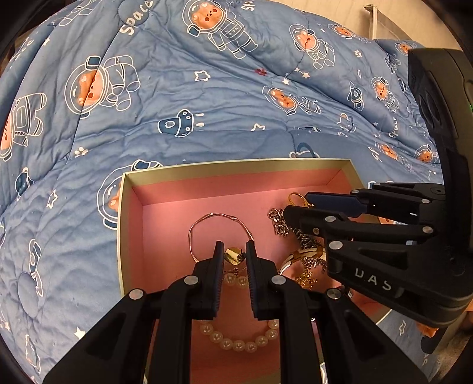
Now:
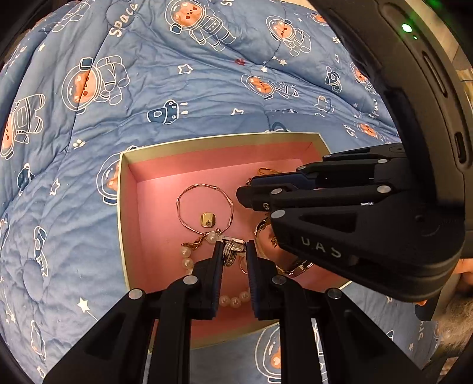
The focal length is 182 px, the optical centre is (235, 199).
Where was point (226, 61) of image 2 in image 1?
[246, 70]
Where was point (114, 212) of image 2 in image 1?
[114, 238]
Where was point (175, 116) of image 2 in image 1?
[189, 128]
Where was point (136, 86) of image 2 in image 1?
[147, 91]
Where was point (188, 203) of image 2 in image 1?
[201, 234]
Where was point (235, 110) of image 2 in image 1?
[256, 125]
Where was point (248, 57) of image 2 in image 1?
[269, 67]
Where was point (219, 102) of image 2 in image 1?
[238, 115]
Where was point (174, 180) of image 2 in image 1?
[186, 207]
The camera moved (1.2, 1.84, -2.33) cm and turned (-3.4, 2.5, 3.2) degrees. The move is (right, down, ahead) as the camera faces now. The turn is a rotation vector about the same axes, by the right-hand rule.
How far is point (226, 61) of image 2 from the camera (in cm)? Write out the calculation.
In image 1: (246, 70)
Lens distortion: too large to triangulate
Estimated depth ≈ 26.1 cm
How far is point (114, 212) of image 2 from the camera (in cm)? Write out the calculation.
In image 1: (114, 238)
Lens distortion: too large to triangulate
Estimated depth ≈ 14.7 cm
